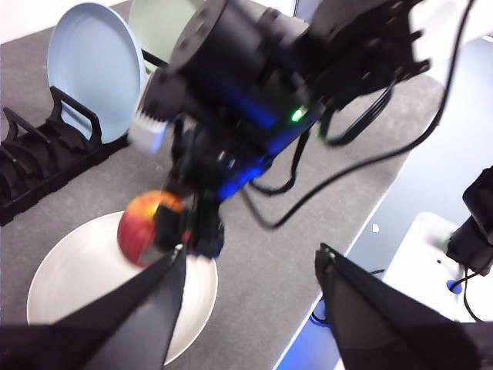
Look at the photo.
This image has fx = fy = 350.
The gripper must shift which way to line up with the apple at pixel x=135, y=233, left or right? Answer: left
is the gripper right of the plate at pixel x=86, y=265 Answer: yep
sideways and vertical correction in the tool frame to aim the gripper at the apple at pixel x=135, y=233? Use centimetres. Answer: 8.9 centimetres to the left, then 5.7 centimetres down
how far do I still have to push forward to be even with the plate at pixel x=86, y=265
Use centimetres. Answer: 24.8 centimetres
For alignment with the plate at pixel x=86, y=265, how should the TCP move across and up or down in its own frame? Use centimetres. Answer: 19.9 centimetres to the left, then 16.7 centimetres down
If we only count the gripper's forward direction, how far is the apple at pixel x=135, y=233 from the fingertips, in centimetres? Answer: 12.5 centimetres
